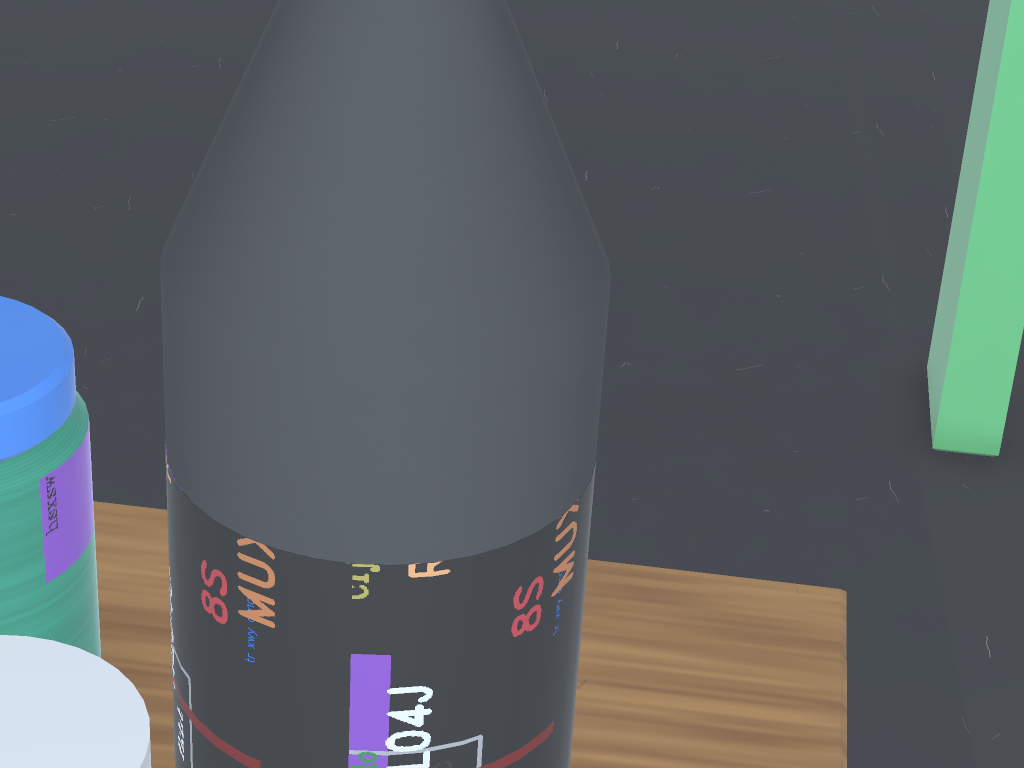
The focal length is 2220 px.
**Question:** Give me the range from the camera to the spot at pixel 166,376.
(1) 373mm (2) 1298mm (3) 200mm (4) 696mm
**Answer:** (1) 373mm

**Question:** What is the distance between the spot at pixel 376,693 and the spot at pixel 166,376, measured point to point?
(1) 15mm (2) 31mm (3) 132mm (4) 64mm
**Answer:** (4) 64mm

**Question:** What's the length of the vector from the spot at pixel 864,699 to the spot at pixel 743,397?
(1) 415mm (2) 201mm
**Answer:** (1) 415mm

**Question:** What's the range from the camera to the spot at pixel 593,653?
(1) 283mm (2) 590mm
**Answer:** (2) 590mm

**Question:** What's the range from the camera to the spot at pixel 864,699?
(1) 762mm (2) 1563mm
**Answer:** (2) 1563mm

**Question:** If I drew a straight line from the spot at pixel 36,493 to the spot at pixel 593,653, how long would it be?
(1) 348mm (2) 166mm
**Answer:** (2) 166mm

**Question:** Which is farther away in this picture, the spot at pixel 376,693 or the spot at pixel 743,397?
(1) the spot at pixel 376,693 (2) the spot at pixel 743,397
**Answer:** (2) the spot at pixel 743,397

**Question:** Depth reading at the spot at pixel 36,493?
(1) 268mm (2) 496mm
**Answer:** (2) 496mm

